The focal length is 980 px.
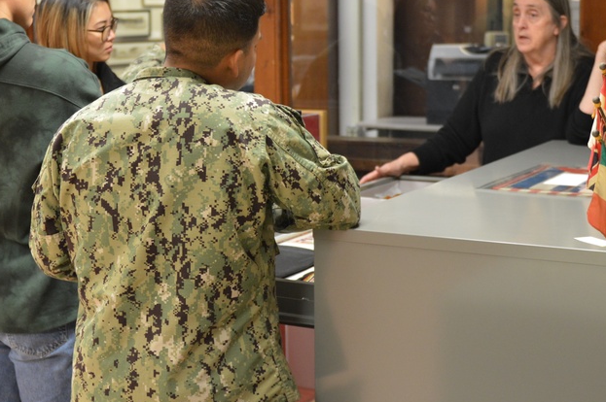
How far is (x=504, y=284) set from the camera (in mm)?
1606

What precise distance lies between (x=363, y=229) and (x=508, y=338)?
31cm

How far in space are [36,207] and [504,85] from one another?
1938 mm

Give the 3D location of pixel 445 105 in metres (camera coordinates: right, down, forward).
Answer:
(0.60, -0.40, 4.15)

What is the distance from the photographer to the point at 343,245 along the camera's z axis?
1.75 metres

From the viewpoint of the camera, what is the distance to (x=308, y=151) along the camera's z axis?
65.3 inches

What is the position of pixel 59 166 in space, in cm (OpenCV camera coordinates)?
(-43, -6, 172)

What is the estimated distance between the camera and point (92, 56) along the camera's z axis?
9.76ft

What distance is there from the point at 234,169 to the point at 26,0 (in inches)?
30.3

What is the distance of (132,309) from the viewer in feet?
5.51

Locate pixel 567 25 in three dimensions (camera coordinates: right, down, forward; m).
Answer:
(0.87, -0.58, 3.26)

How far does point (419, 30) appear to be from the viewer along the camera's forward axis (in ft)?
13.5

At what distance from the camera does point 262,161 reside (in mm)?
1617

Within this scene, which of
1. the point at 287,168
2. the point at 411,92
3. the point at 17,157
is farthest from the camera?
the point at 411,92

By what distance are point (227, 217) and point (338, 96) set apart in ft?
9.11

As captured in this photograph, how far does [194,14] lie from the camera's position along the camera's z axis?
165cm

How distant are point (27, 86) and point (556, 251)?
1091 mm

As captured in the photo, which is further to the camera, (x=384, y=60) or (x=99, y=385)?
(x=384, y=60)

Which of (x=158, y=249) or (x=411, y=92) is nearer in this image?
(x=158, y=249)

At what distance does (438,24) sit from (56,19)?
5.70 feet

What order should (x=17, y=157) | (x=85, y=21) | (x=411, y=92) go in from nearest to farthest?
1. (x=17, y=157)
2. (x=85, y=21)
3. (x=411, y=92)

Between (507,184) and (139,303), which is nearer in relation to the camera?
(139,303)

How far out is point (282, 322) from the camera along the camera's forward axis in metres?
1.95
